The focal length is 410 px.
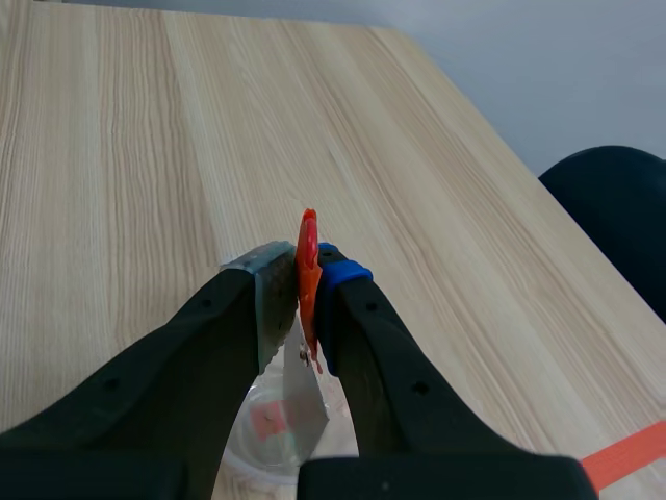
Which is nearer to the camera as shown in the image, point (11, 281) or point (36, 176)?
point (11, 281)

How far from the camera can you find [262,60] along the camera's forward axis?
525 mm

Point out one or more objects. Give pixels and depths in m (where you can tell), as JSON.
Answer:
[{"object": "strip", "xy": [300, 401]}, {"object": "cup", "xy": [255, 443], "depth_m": 0.245}]

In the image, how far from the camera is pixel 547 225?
0.45 m

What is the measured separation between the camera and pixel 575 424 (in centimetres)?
30.3

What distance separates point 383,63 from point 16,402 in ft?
1.88

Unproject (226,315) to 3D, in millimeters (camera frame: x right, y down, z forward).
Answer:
(-24, 14, 87)

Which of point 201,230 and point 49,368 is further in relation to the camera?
point 201,230

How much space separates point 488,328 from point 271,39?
478mm

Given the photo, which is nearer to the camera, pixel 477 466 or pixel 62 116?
pixel 477 466

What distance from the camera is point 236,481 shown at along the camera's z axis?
0.759 feet

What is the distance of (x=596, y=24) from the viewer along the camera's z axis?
23.87 inches

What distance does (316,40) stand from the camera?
59.3 cm

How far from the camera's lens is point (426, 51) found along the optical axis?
65.5cm

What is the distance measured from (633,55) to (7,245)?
82.5cm

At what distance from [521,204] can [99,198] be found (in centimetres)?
42.4

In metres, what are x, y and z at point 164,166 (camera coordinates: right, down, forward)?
(-0.160, -0.075, 0.371)

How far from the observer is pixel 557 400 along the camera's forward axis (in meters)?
0.31
